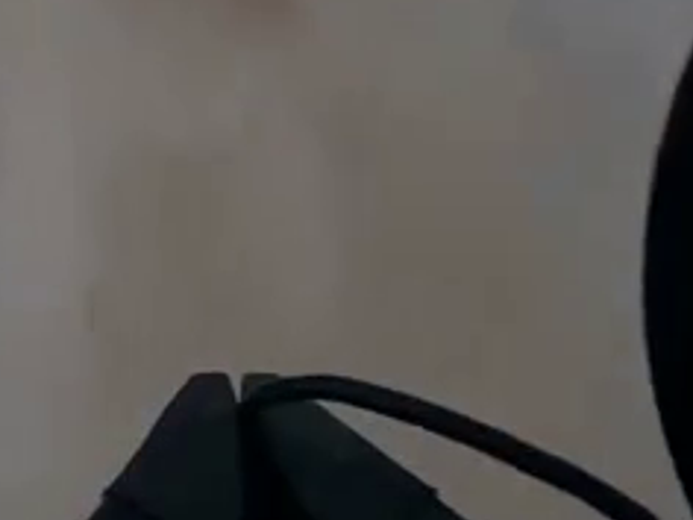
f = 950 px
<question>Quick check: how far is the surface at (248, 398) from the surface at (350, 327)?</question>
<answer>67 millimeters</answer>
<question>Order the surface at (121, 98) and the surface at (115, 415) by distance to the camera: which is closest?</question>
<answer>the surface at (115, 415)</answer>
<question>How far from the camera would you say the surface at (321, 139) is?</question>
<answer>180 millimeters</answer>
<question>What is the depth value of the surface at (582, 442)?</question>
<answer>164 millimeters</answer>
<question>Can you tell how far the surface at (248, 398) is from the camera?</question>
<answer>99 millimeters</answer>
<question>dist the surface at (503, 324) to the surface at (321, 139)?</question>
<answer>46 millimeters</answer>
